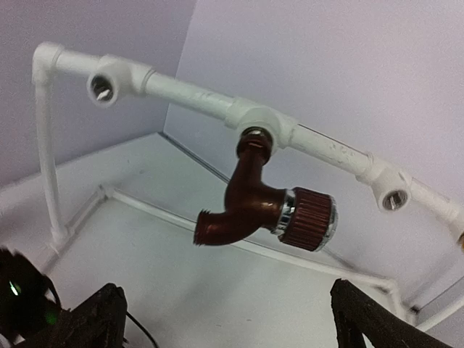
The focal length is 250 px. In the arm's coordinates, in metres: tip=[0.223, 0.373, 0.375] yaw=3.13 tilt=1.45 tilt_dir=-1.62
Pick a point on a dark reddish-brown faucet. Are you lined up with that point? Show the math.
Dark reddish-brown faucet: pixel (299, 214)
Going straight down, the gripper lands: below the image
Error right in the image ≈ 0.036 m
Error up in the image ≈ 0.049 m
Image right, in the arm's axes = (cos(yaw), sin(yaw)) = (cos(3.13), sin(3.13)) = (-1.000, 0.012)
Image up, in the arm's axes = (-sin(yaw), cos(yaw)) = (-0.012, -1.000)
Move = error right × image right + error up × image up = 0.036 × (-1.000, 0.012) + 0.049 × (-0.012, -1.000) = (-0.037, -0.049) m
New position = tip + move = (0.223, 0.373) + (-0.037, -0.049) = (0.186, 0.324) m
Distance to move = √((-0.037)² + (-0.049)²) = 0.061 m
Lined up (within 0.02 m)? 0.061 ≥ 0.02, so no
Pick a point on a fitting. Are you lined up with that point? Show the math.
Fitting: pixel (390, 184)
Going straight down, the gripper lands: below the image
Error right in the image ≈ 0.155 m
Error up in the image ≈ 0.112 m
Image right, in the arm's axes = (cos(yaw), sin(yaw)) = (cos(3.13), sin(3.13)) = (-1.000, 0.012)
Image up, in the arm's axes = (-sin(yaw), cos(yaw)) = (-0.012, -1.000)
Move = error right × image right + error up × image up = 0.155 × (-1.000, 0.012) + 0.112 × (-0.012, -1.000) = (-0.156, -0.110) m
New position = tip + move = (0.223, 0.373) + (-0.156, -0.110) = (0.067, 0.263) m
Distance to move = √((-0.156)² + (-0.110)²) = 0.191 m
Lined up (within 0.02 m)? 0.191 ≥ 0.02, so no
